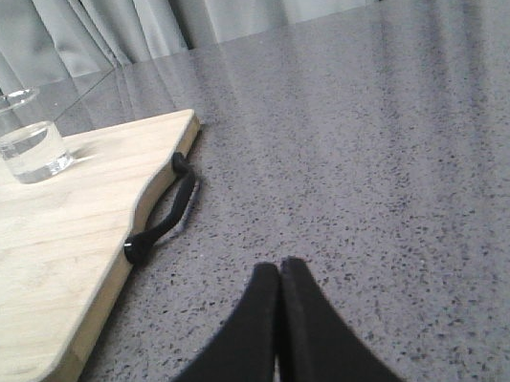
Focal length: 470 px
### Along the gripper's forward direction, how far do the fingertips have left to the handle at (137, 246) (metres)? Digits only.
0.121

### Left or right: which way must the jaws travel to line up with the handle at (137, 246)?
left

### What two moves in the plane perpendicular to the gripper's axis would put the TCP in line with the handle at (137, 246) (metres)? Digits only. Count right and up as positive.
-0.076, -0.056

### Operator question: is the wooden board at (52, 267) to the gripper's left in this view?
yes

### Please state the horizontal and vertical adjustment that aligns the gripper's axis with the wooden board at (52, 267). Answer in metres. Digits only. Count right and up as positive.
-0.120, -0.065

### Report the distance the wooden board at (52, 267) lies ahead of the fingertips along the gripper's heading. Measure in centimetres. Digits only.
11.5

